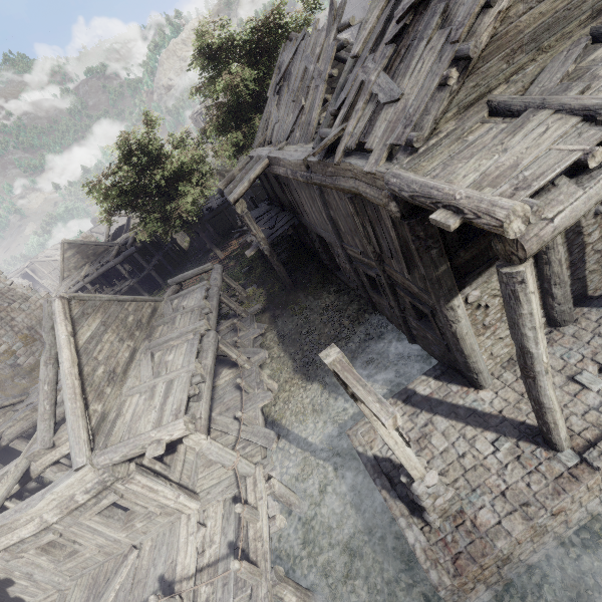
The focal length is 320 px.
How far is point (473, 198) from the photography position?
4.37m

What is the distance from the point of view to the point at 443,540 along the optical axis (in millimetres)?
6233

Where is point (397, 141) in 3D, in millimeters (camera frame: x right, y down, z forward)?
(1726, -2833, 5750)

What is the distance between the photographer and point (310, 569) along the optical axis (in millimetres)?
8526

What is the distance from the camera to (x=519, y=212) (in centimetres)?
400

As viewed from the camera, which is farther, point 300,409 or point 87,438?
point 300,409

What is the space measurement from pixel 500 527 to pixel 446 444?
5.93 ft

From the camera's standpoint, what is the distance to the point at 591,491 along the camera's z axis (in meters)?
5.96

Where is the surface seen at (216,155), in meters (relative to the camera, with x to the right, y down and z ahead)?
(-5.43, -9.35, 20.65)

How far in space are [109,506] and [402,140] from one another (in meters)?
11.5

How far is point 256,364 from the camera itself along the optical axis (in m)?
12.6

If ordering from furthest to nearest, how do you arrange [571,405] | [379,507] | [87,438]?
[379,507], [87,438], [571,405]

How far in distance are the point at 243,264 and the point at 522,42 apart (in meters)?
19.2

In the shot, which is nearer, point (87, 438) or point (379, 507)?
point (87, 438)

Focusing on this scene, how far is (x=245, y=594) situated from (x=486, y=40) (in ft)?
37.0

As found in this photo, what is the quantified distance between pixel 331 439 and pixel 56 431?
9.04 meters

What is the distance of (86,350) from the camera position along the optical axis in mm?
9728

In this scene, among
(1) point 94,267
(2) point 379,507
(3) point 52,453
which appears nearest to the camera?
(2) point 379,507

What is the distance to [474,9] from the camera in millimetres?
5055

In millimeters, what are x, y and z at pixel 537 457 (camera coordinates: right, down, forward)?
(4763, 3146, 6443)

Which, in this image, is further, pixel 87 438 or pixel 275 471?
pixel 275 471

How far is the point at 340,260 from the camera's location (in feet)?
41.8

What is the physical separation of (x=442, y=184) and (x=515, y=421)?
5.66m
